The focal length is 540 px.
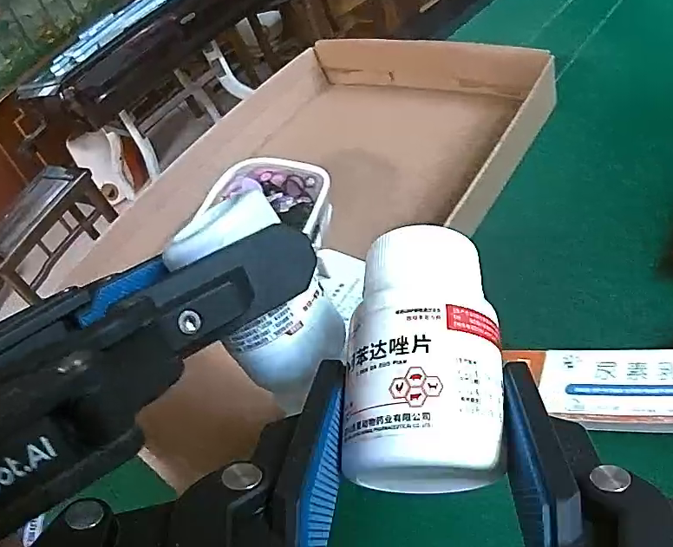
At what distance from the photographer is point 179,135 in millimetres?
2463

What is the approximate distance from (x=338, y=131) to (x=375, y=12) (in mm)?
655

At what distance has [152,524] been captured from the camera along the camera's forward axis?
0.250 ft

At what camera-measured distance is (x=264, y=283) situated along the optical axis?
0.379 feet

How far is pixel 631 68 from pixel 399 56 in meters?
0.169

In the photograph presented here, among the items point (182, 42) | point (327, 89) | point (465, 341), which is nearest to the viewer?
point (465, 341)

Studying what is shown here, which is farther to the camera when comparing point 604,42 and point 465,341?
point 604,42

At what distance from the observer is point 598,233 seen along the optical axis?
0.762 ft

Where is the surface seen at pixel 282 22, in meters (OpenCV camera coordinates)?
(-0.281, -1.148, 2.291)

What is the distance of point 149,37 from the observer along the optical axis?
4.638 feet

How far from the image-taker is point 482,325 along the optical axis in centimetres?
10.5

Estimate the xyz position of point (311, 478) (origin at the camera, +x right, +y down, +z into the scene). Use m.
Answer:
(-0.005, 0.033, 0.083)

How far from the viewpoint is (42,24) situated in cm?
231.7

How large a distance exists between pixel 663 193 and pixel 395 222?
0.143 metres

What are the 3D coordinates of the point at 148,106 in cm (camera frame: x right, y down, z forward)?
(-88.2, -74.4, 227.6)

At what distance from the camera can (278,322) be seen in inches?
5.08

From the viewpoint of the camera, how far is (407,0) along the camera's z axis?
878 millimetres

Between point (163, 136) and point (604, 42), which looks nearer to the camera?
point (604, 42)

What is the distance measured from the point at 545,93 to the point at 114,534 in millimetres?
309

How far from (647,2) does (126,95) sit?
1408mm

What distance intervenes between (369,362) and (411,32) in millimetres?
438

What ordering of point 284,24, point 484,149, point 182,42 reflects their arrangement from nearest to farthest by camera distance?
point 484,149 → point 182,42 → point 284,24

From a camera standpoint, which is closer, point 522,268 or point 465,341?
point 465,341
